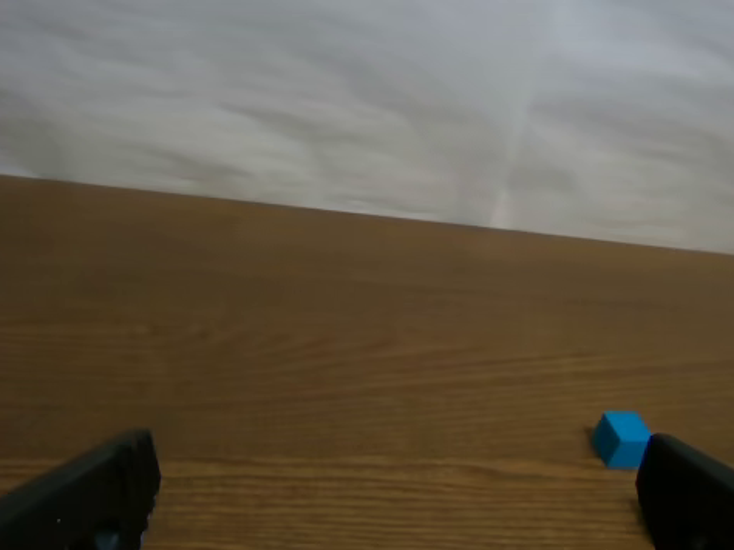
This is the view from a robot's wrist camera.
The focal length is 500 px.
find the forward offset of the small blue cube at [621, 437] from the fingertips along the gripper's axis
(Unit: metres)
Around 0.188 metres.

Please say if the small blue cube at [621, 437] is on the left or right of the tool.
Right.

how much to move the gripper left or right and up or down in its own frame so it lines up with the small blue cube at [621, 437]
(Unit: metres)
0.141 metres right and 0.168 metres down.

